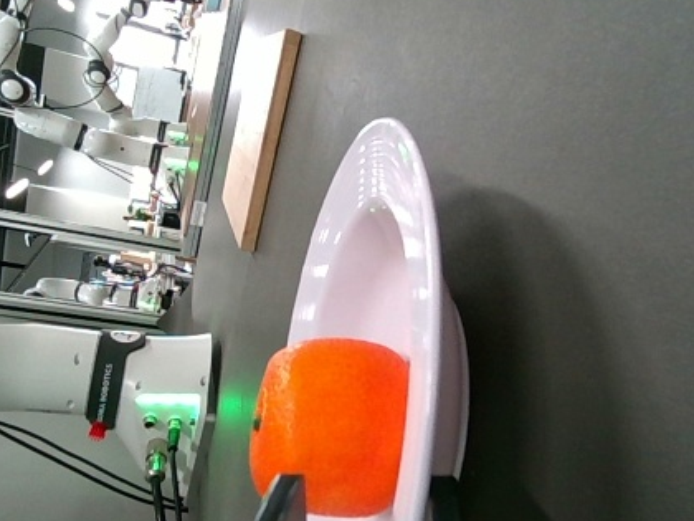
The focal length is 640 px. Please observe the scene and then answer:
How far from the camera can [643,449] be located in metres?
0.141

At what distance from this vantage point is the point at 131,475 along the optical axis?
87.8 cm

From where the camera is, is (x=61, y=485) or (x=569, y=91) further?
(x=61, y=485)

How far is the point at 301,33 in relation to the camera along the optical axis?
671 mm

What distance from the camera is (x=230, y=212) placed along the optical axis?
2.836ft

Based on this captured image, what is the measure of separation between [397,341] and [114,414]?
0.658 m

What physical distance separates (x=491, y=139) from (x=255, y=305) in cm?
45.5

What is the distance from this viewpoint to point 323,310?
296mm

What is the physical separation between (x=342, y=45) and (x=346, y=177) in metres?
0.254

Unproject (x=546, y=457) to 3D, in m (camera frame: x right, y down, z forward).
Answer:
(0.056, 0.055, 0.173)

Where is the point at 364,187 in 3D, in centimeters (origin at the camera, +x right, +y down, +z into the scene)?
(0.7, -2.9, 25.6)

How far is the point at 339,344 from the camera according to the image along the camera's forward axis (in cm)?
20.9

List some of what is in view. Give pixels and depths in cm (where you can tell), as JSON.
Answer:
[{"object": "orange", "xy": [332, 425], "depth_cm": 18.8}, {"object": "plate", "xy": [395, 243]}]

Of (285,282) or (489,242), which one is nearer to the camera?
(489,242)

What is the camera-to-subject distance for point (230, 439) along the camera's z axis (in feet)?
2.196

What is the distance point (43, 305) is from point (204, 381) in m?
0.774

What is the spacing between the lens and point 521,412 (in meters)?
0.189

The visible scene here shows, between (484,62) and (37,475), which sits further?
(37,475)
